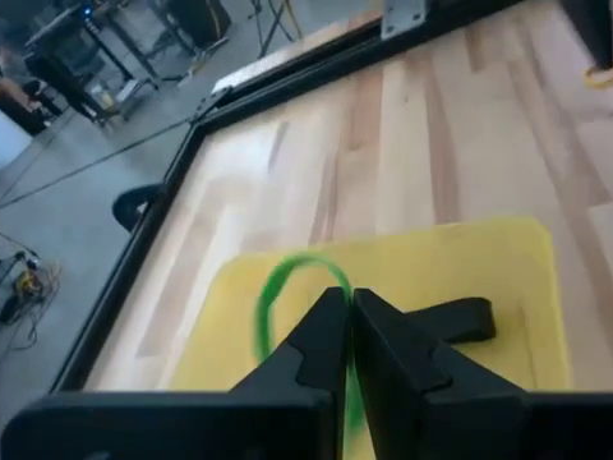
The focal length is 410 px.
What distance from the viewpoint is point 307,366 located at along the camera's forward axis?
0.07 m

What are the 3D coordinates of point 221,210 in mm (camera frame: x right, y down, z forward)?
(-89, -21, 438)

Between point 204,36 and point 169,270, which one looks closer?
point 169,270

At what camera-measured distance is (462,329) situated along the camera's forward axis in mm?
207

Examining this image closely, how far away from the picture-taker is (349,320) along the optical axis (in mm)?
88

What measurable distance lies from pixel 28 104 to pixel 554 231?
17.582 feet

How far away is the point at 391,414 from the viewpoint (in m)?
0.07

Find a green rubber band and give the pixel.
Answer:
[284, 297]

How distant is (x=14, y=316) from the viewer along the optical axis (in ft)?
8.15

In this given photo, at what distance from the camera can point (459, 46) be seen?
0.41m

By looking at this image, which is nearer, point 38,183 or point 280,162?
point 280,162

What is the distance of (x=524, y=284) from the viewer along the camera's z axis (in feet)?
0.73

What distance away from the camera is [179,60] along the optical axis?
4098 millimetres

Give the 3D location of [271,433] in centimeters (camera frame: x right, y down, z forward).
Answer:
(-0.3, 1.8, 3.5)

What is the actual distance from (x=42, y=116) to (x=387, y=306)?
5.49 m

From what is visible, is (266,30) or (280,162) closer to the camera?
(280,162)

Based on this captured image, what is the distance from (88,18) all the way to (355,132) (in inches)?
170.06

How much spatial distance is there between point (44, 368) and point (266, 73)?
6.731 ft
